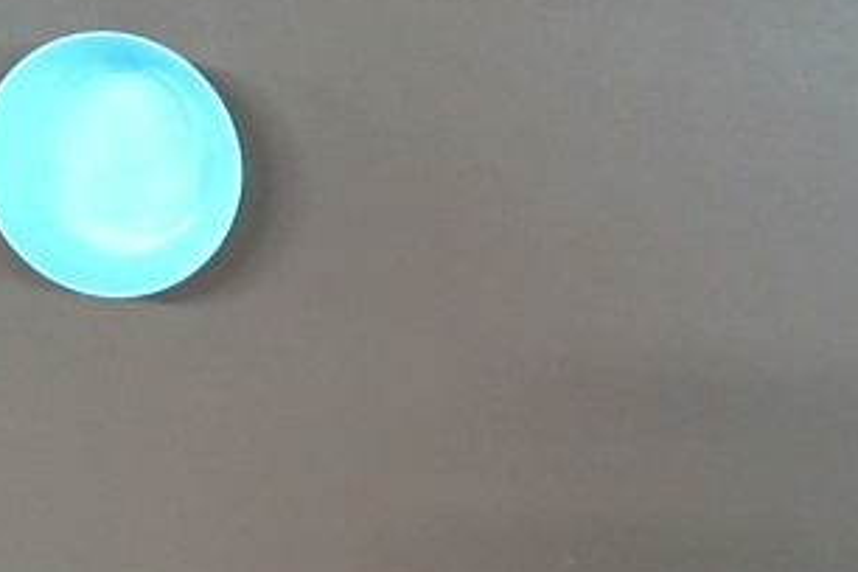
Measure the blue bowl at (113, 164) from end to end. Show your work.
Actual size ≈ 12.2 cm
Opposite edges: (13, 67), (207, 262)
Apparent size = sqrt((207 - 13)^2 + (262 - 67)^2) = 275 px
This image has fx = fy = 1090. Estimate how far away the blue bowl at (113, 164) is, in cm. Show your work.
Distance = focal length * actual size / apparent size = 1090 * 12.2 / 275 = 48.4 cm
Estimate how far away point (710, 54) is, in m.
0.530
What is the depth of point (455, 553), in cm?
61.4
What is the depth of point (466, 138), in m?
0.540
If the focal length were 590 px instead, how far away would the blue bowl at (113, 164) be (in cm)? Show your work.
Distance = focal length * actual size / apparent size = 590 * 12.2 / 275 = 26.2 cm
